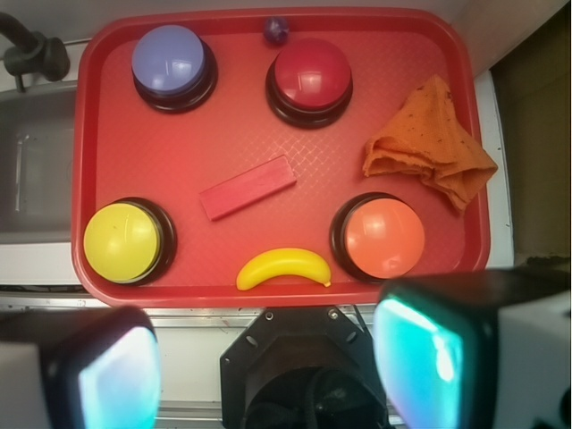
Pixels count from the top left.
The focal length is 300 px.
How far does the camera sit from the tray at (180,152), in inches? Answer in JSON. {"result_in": 12}
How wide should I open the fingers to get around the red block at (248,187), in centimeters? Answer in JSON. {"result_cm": 3}
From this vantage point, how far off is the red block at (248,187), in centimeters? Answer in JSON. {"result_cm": 28}
